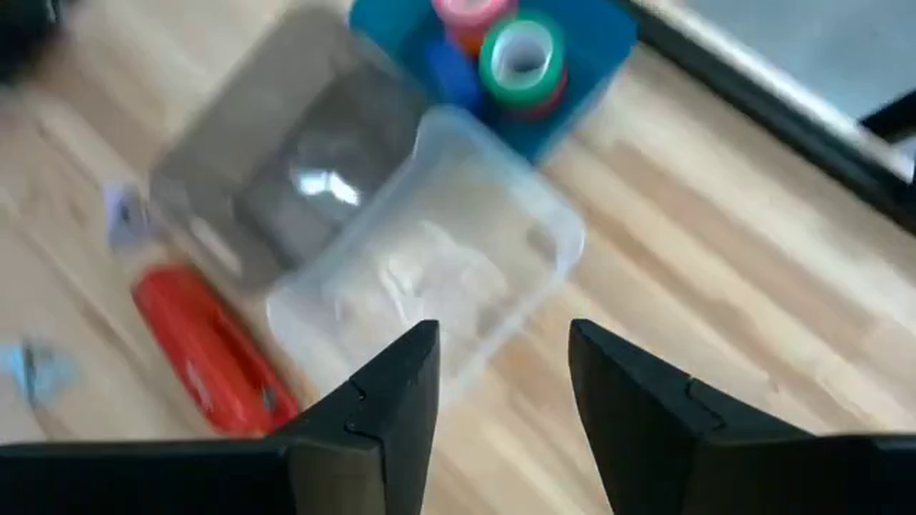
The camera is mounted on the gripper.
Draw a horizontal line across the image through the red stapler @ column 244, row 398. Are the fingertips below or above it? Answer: above
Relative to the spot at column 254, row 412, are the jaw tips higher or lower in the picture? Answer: higher
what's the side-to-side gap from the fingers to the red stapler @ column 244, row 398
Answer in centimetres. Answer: left by 18.0
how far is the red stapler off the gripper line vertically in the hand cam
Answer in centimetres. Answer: down by 16.8
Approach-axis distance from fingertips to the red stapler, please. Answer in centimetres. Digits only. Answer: 19.3
